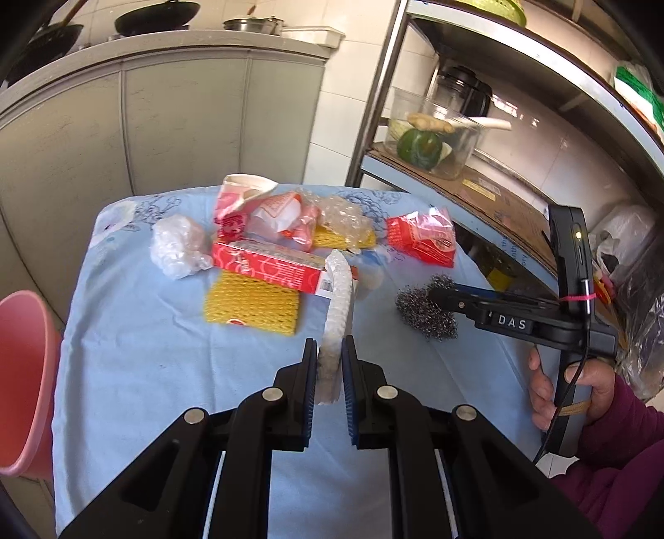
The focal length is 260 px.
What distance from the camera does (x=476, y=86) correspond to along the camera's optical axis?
437 millimetres

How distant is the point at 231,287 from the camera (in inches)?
8.53

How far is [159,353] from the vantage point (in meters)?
0.17

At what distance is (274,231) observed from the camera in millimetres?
251

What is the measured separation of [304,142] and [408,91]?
20.31 inches

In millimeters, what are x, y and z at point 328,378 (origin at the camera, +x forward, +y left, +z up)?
(116, 1, -46)

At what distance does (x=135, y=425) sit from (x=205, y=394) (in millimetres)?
65

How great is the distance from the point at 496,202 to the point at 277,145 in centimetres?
80.9

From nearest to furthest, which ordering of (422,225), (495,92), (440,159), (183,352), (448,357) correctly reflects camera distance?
(183,352) < (448,357) < (422,225) < (440,159) < (495,92)

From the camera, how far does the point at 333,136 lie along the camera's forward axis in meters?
0.96

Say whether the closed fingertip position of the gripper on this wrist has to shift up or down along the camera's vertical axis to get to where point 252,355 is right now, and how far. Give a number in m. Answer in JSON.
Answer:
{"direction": "down", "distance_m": 0.024}

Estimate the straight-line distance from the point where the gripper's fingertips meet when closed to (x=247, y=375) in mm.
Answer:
87

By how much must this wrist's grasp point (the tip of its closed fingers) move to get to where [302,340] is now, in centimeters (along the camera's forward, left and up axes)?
(8.1, 2.3, -1.5)

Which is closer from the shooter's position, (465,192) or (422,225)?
(422,225)

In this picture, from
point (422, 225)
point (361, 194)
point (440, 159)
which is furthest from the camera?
point (440, 159)

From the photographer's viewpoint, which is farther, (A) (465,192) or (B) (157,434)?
(A) (465,192)

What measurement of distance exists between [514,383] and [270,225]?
1.037 ft

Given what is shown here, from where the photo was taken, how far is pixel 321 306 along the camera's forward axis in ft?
0.79

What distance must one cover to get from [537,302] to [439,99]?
0.71 metres

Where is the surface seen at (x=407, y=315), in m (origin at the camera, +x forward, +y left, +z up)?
(0.246, -0.077, -0.034)

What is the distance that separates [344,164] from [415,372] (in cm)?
99.2

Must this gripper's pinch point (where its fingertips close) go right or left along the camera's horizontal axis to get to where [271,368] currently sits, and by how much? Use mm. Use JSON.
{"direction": "left", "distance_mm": 45}

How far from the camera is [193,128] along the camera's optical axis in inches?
22.35

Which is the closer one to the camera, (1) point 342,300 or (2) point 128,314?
(1) point 342,300

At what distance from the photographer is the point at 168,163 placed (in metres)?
0.57

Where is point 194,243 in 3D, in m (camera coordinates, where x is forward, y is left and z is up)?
(0.203, 0.120, 0.034)

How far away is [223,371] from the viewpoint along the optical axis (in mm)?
176
